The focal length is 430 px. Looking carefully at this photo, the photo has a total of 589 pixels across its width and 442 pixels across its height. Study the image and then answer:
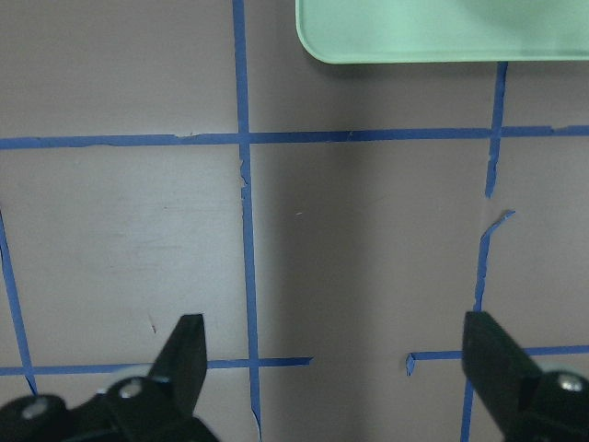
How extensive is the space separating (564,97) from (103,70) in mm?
418

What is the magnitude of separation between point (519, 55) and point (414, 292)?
0.798 ft

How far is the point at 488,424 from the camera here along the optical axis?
490 mm

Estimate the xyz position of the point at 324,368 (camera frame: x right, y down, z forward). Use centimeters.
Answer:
(2.4, 16.1, 46.3)

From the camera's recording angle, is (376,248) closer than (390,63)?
No

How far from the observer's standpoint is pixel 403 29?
37.6cm

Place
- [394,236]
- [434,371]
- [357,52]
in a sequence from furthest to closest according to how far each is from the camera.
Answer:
[434,371]
[394,236]
[357,52]

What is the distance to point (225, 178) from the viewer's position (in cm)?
40.5

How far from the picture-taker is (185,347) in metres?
0.122

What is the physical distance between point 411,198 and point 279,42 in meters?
0.189

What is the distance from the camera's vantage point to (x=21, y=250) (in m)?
0.415

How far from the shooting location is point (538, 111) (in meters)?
0.401

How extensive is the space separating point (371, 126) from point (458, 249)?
6.02 inches

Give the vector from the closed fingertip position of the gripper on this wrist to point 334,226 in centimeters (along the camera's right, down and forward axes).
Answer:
(2.0, -3.1, 26.3)

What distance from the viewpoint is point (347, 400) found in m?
0.475

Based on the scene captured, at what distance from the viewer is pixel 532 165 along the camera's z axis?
1.358ft

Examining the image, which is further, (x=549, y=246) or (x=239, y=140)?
(x=549, y=246)

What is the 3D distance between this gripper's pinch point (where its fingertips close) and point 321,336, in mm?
306

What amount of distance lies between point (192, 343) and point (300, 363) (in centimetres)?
35.3

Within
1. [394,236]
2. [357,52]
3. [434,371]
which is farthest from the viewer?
[434,371]

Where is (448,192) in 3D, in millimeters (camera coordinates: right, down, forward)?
(142, -26, 418)

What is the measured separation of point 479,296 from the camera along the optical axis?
448 millimetres

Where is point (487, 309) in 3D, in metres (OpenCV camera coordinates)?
(0.195, 0.095, 0.453)

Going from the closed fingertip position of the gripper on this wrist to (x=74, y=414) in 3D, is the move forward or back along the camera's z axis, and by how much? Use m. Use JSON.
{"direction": "back", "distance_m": 0.060}

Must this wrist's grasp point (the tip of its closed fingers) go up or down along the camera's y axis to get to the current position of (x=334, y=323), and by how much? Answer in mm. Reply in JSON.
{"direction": "down", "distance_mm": 70}

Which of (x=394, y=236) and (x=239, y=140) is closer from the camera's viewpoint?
(x=239, y=140)

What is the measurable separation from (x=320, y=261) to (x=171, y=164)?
17.1 cm
